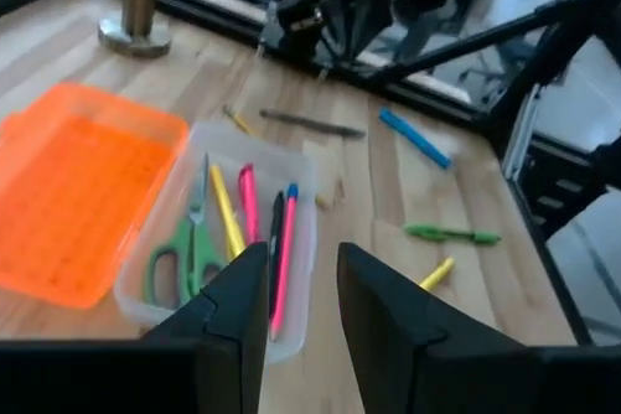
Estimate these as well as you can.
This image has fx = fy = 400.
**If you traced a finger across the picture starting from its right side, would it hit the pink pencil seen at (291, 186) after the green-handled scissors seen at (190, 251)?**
No

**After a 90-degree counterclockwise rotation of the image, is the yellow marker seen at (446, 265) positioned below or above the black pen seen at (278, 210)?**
Above

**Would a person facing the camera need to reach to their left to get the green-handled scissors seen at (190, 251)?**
No

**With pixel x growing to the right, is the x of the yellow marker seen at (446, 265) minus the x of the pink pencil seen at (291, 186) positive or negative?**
Positive

